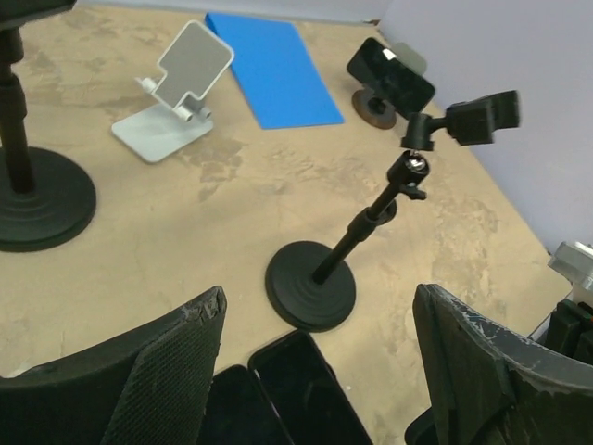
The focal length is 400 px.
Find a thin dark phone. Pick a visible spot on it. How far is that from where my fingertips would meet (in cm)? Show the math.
Where the fingertips would meet: pixel (327, 293), depth ≈ 14.8 cm
Thin dark phone: pixel (398, 85), depth ≈ 65.8 cm
Ahead = object depth − fingertip depth = 65.8 − 14.8 = 51.0 cm
Right of the fingertips ≈ 9.1 cm
Down from the fingertips ≈ -25.7 cm
Total distance = √(ahead² + right² + down²) = √(51.0² + 9.1² + (-25.7)²) = 57.8 cm
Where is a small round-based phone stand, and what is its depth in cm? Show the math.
Pixel: (373, 108)
Edges: (353, 94), (394, 124)
Size in pixels = √((394 − 353)² + (124 − 94)²) = 51 px
True size ≈ 9.2 cm
Distance from the camera = focal length × true size / size in pixels = 400 × 9.2 / 51 = 72.2 cm
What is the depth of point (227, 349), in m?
0.393
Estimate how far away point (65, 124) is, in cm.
43.2
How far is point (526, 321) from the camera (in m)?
0.633
